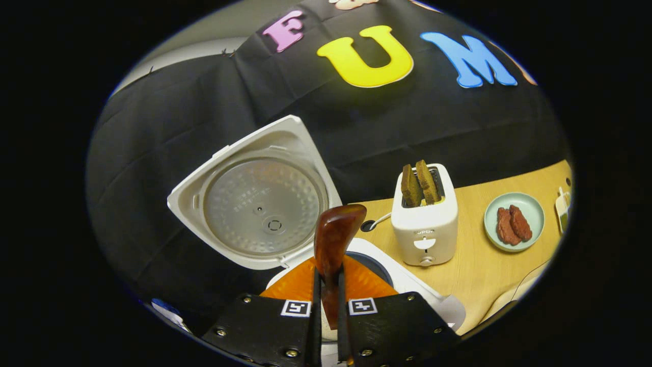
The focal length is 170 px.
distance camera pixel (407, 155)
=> around 21.5 in
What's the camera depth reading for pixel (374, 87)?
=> around 18.2 in
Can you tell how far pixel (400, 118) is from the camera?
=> around 19.2 in
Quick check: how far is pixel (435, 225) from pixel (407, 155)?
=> around 16.1 in
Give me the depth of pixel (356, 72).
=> around 17.8 in
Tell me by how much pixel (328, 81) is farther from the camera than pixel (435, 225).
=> around 11.7 in
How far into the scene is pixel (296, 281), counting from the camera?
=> around 3.6 in
